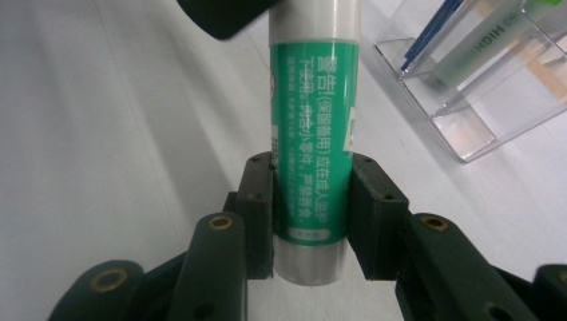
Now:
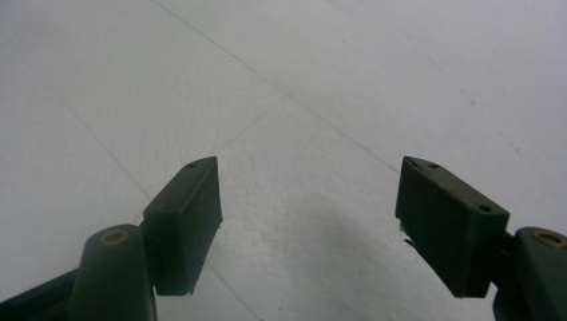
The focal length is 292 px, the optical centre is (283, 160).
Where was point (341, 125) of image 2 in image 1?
out of view
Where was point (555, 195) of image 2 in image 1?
out of view
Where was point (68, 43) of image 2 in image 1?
[205, 161]
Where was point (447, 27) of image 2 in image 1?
out of view
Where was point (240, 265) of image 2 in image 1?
out of view
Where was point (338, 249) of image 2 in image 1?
out of view
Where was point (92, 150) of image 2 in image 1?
out of view
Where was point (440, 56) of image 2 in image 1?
out of view
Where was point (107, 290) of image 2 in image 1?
on the gripper
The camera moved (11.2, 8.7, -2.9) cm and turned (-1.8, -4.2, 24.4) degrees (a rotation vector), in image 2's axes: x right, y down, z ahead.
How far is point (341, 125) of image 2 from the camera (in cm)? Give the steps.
Match in image 1: out of view, so can't triangulate
Depth by eye ≈ 16.0 cm
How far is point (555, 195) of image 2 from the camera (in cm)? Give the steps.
Match in image 1: out of view, so can't triangulate
Depth by eye ≈ 14.1 cm
